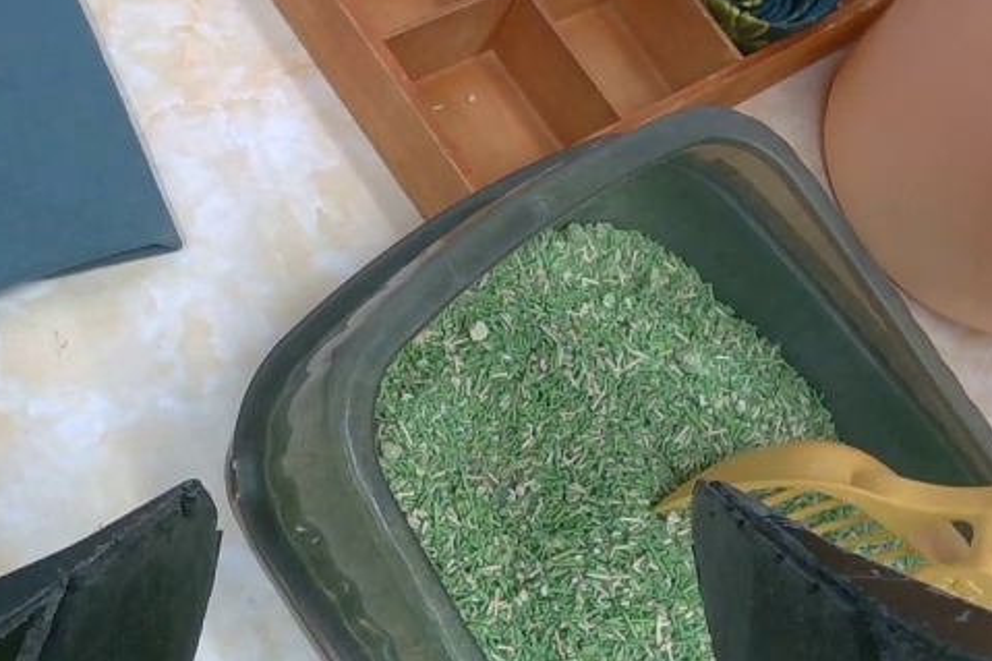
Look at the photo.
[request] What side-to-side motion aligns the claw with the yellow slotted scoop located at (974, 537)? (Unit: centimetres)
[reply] 15.5 centimetres to the right
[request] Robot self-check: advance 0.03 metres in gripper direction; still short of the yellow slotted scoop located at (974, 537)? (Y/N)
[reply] Y
